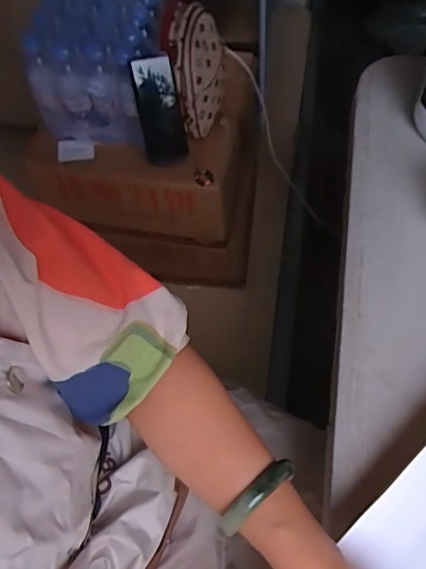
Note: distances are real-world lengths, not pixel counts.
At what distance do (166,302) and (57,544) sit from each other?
0.561 ft

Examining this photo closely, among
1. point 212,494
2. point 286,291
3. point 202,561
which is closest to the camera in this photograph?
point 212,494

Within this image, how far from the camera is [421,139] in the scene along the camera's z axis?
23.26 inches

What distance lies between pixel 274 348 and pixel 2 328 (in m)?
1.366

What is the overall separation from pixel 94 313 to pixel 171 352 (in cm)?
6.0

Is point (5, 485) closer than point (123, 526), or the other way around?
point (5, 485)

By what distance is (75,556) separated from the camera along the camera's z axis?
34.3cm

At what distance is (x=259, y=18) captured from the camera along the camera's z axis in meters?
1.281

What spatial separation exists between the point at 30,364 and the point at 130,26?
921mm

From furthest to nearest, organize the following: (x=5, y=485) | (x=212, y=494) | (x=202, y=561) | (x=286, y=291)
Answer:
1. (x=286, y=291)
2. (x=202, y=561)
3. (x=212, y=494)
4. (x=5, y=485)

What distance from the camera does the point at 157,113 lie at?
3.270 feet

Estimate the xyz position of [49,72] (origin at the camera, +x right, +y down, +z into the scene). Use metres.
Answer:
(-0.302, -0.387, 0.989)

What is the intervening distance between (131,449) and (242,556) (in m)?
0.183

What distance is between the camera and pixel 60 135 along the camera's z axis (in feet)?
3.524

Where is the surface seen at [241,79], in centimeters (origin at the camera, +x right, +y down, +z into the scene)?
(6.8, -44.3, 111.9)

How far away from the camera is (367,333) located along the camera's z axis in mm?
457

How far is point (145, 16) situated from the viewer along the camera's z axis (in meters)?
1.020

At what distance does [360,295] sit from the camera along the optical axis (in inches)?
19.06

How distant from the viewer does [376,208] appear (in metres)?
0.549

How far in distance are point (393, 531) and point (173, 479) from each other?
8.20 inches

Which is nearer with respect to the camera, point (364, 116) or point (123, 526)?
point (123, 526)

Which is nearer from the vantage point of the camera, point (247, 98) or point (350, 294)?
point (350, 294)

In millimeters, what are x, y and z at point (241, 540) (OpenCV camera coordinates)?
(31, 287, 483)
